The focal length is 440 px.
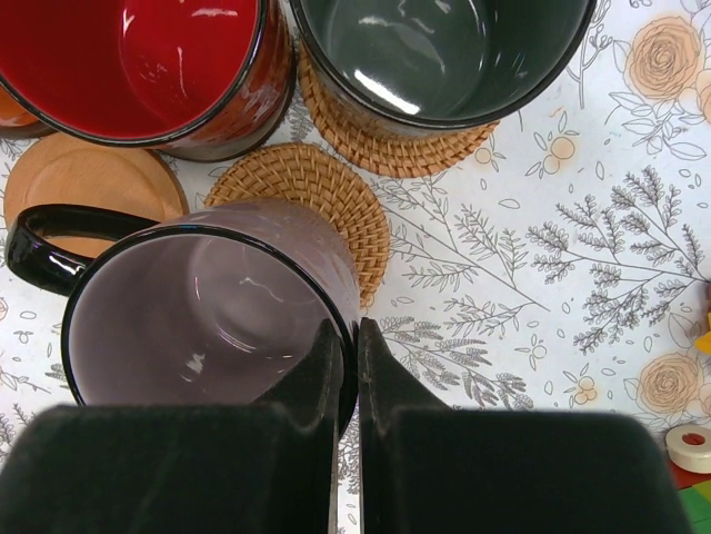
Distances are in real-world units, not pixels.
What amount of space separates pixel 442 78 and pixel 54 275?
18.0 centimetres

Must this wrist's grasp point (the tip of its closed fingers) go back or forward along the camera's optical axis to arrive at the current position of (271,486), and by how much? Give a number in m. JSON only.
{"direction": "back", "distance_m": 0.116}

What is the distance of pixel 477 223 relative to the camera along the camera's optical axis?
23.3cm

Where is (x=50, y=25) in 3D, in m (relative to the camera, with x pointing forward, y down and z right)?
(0.149, -0.085, -0.105)

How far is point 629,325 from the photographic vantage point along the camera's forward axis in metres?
0.249

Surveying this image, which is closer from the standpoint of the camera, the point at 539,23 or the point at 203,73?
the point at 539,23

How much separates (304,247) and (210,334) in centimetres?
7.1

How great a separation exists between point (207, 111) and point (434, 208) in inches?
5.27

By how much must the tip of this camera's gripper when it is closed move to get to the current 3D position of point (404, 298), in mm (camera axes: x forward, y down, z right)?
(91, -4, 28)

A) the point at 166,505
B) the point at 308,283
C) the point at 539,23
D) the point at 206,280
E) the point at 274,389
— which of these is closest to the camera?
the point at 166,505

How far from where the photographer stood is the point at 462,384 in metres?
0.253

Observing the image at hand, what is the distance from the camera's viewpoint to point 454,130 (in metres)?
0.132

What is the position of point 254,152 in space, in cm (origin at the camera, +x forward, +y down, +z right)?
(21.5, -5.9, -5.0)

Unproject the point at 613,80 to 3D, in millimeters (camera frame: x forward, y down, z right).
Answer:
(220, -97, 131)

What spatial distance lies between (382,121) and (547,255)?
14.3 cm

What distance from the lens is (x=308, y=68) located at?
0.680 feet

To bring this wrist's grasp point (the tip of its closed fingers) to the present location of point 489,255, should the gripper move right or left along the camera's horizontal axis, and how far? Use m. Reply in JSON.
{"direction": "right", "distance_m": 0.074}

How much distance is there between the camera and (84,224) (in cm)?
15.0

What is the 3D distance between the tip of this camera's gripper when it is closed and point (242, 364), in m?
0.061

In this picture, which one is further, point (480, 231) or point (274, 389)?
point (480, 231)

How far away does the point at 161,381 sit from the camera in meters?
0.159

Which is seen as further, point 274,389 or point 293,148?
point 293,148

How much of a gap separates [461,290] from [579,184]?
0.084 m

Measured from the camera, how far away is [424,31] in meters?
0.204

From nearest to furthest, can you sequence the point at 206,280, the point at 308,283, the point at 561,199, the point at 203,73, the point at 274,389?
1. the point at 274,389
2. the point at 308,283
3. the point at 206,280
4. the point at 203,73
5. the point at 561,199

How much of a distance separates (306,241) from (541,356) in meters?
0.173

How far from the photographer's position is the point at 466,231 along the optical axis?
234mm
